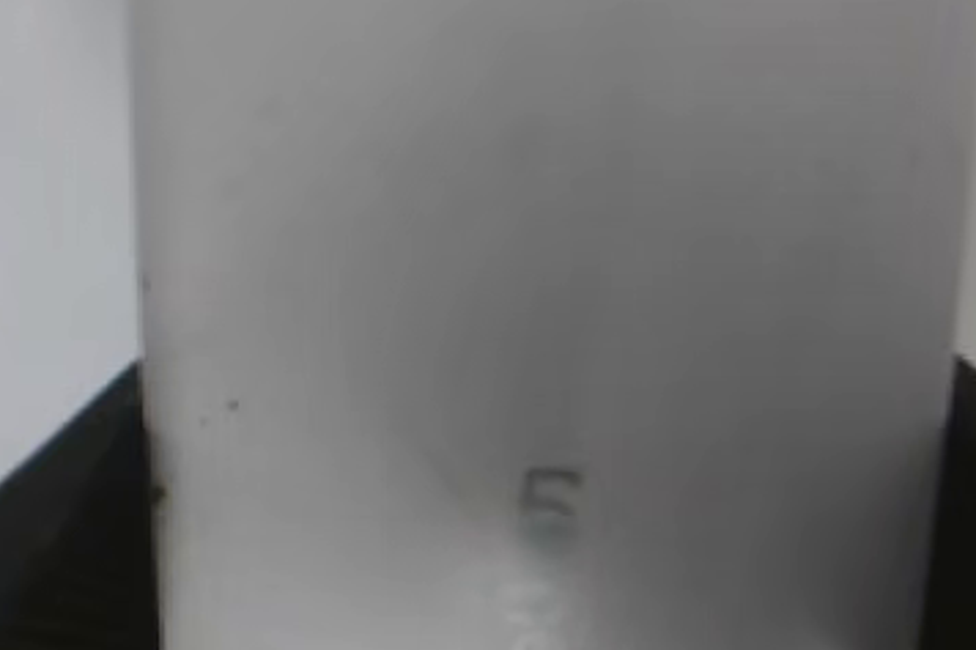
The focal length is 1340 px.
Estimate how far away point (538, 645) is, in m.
0.102
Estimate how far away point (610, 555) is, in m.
0.100
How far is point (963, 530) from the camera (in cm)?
9.6
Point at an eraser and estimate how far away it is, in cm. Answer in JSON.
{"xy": [546, 154], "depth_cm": 9.3}
